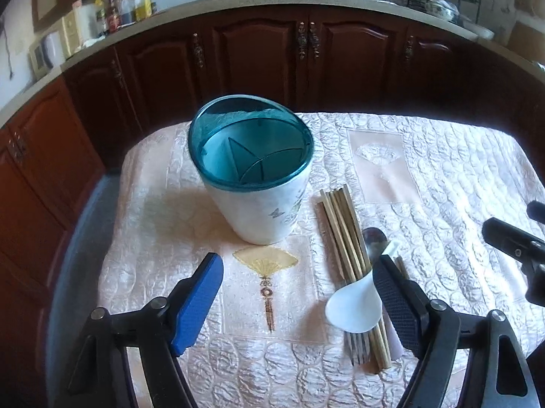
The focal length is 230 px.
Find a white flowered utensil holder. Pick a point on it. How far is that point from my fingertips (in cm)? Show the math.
Where the fingertips would meet: pixel (297, 261), depth ≈ 13.1 cm
White flowered utensil holder: pixel (259, 210), depth ≈ 20.6 cm
Forward = object depth − fingertip depth = 20.6 − 13.1 = 7.5 cm
Right of the fingertips ≈ -3.4 cm
Down from the fingertips ≈ -2.6 cm
Total distance = √(forward² + right² + down²) = √(7.5² + (-3.4)² + (-2.6)²) = 8.6 cm
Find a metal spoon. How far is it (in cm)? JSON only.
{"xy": [372, 238], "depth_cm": 27.3}
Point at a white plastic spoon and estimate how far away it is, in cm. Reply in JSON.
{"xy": [353, 306], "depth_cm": 21.3}
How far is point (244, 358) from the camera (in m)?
0.179
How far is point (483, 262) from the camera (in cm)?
24.1
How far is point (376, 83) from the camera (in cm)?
80.4
